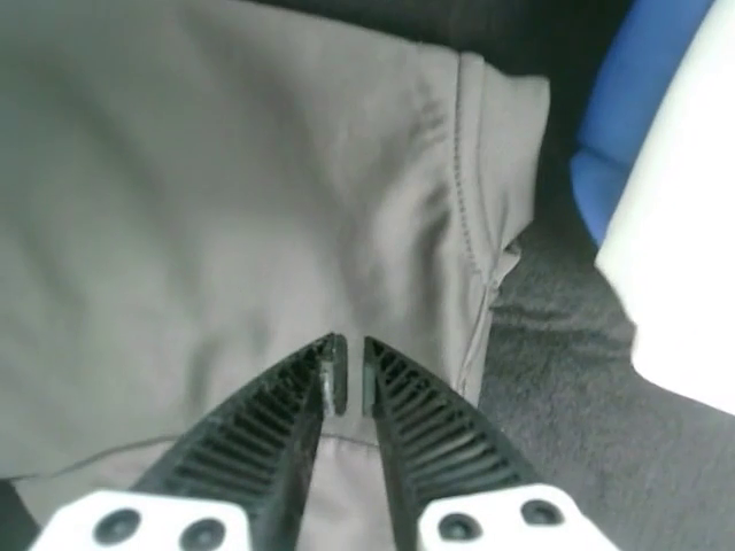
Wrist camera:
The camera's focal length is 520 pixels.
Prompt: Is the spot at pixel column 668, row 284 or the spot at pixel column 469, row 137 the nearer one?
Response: the spot at pixel column 668, row 284

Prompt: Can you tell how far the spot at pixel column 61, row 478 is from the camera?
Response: 17.6 centimetres

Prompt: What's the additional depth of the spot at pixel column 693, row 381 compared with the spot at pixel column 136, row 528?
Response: 6.1 centimetres

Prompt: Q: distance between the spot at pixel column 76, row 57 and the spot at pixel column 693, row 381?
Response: 20.5 centimetres

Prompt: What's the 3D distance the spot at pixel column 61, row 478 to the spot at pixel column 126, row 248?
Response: 8.1 centimetres

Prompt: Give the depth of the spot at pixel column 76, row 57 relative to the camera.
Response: 16.9 centimetres

